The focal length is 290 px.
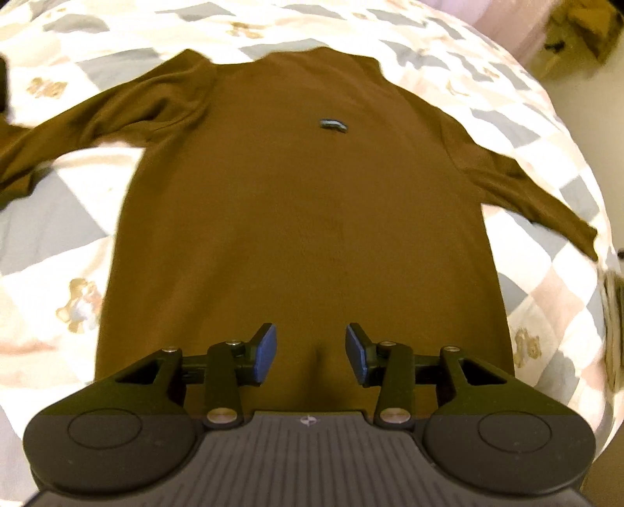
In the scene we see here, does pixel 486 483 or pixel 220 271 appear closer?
pixel 486 483

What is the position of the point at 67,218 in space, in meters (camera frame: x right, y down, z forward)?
(-0.243, -0.044, 0.205)

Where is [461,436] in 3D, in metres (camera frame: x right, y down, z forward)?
(0.032, 0.037, 0.048)

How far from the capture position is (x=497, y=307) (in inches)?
11.64

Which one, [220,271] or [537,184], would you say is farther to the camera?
[537,184]

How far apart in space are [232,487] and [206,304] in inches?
7.61

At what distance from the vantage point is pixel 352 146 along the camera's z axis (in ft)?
1.060

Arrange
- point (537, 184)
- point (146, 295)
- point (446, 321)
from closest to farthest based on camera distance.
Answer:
point (146, 295), point (446, 321), point (537, 184)

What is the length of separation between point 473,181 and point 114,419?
46.2 centimetres

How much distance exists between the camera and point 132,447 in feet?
0.138

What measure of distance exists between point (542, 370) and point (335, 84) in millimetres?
507

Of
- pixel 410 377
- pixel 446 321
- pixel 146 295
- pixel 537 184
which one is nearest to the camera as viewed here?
pixel 410 377

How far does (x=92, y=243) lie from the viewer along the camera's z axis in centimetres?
21.0

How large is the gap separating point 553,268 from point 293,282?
449 millimetres

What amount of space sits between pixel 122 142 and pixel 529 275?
1.836 ft

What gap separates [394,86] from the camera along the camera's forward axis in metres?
0.402

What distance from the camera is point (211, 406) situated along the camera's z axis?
0.202ft

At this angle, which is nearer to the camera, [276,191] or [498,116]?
[276,191]

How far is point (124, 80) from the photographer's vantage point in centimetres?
27.5

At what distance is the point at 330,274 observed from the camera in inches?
10.06

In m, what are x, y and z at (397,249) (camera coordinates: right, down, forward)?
(0.083, -0.014, 0.285)

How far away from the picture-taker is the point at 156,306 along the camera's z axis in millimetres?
207

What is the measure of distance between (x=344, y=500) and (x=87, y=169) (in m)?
0.345
